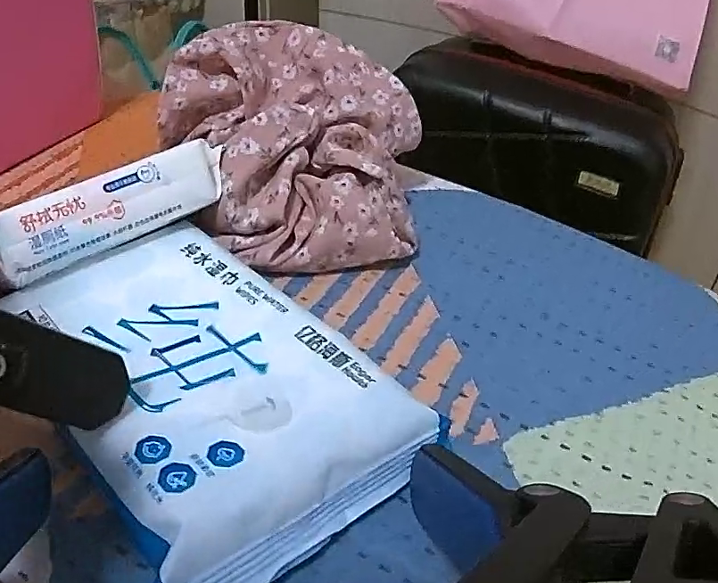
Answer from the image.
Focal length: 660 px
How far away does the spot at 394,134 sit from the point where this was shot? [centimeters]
24.2
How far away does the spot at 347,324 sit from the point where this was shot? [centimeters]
20.9
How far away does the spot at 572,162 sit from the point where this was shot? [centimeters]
70.4
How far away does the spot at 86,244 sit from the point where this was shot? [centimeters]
18.7
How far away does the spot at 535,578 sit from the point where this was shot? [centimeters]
7.5
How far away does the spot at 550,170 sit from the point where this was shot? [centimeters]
72.1
